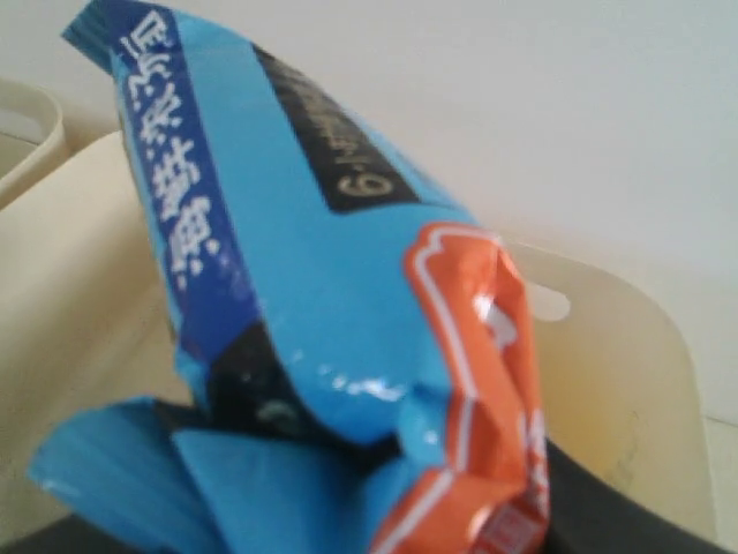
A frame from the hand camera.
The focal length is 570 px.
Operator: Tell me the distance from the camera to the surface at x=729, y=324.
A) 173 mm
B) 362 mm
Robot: B
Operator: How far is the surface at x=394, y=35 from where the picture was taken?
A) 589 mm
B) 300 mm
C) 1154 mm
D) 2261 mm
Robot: B
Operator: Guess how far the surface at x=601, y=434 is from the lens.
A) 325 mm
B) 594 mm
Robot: A
